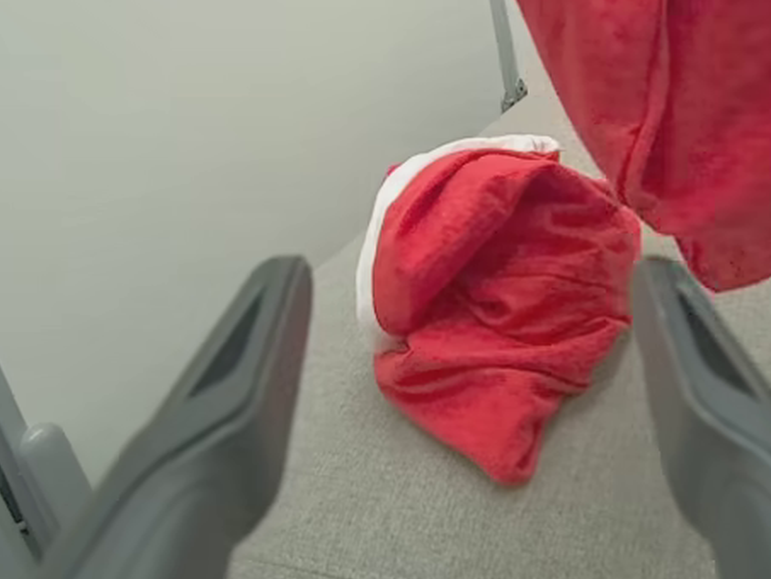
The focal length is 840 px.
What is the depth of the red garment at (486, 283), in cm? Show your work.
Real size ≈ 13.3 cm
Endpoints: (404, 413), (563, 165)
Size in the image = √((563 - 404)² + (413 - 165)²) = 295 px
Distance from the camera = focal length × real size / size in the image = 840 × 13.3 / 295 = 37.9 cm
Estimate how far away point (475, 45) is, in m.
1.449
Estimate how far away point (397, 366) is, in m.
0.373
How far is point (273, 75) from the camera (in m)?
0.968
